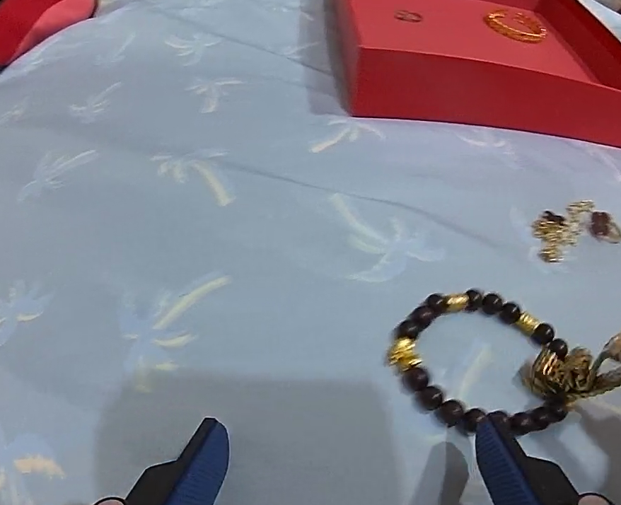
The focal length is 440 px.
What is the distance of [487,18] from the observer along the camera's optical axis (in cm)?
35.2

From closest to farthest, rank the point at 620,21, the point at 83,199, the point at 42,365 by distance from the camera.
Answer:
the point at 42,365 < the point at 83,199 < the point at 620,21

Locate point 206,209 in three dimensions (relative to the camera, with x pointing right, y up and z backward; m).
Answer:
(-0.046, 0.020, -0.190)

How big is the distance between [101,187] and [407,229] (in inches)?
5.94

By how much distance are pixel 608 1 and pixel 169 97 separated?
57.2cm

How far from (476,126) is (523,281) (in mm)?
125

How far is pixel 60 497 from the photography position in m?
0.106

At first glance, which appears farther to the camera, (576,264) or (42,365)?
(576,264)

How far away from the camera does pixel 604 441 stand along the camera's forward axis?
0.387 feet

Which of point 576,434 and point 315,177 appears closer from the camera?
point 576,434

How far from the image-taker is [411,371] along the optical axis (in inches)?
5.40

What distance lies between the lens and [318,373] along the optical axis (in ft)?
0.455

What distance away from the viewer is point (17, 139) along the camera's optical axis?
243 mm

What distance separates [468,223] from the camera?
0.626 feet

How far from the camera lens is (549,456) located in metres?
0.117

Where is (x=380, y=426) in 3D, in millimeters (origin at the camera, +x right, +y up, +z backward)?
(22, -54, -126)

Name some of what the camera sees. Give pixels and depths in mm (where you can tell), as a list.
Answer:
- red tray [498, 93]: 231 mm
- dark bead bracelet [461, 361]
- light blue cloth [136, 241]: 177 mm

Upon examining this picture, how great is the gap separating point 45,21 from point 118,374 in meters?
0.412
